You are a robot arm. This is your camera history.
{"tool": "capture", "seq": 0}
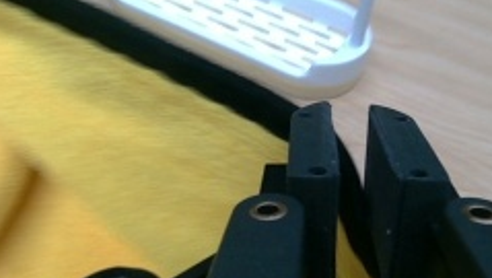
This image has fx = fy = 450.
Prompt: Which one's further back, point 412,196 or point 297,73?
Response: Point 297,73.

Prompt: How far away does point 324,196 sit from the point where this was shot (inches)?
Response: 3.0 inches.

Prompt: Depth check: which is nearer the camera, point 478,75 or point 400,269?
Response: Point 400,269.

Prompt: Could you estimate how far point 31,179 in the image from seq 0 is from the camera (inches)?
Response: 7.8 inches.

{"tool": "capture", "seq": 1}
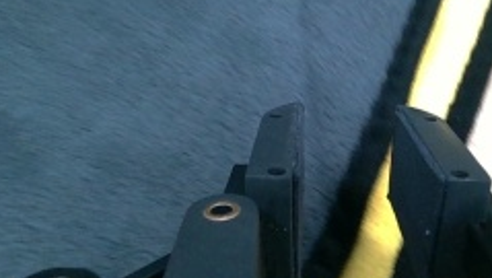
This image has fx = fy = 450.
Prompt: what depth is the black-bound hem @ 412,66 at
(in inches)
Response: 5.7 inches.

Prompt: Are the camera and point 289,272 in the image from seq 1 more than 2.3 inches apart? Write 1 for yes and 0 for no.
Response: 1

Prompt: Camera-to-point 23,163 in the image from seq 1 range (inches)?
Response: 5.5 inches.

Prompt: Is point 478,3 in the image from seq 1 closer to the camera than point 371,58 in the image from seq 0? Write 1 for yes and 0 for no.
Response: 1

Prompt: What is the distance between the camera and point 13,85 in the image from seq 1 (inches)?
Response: 6.0 inches.

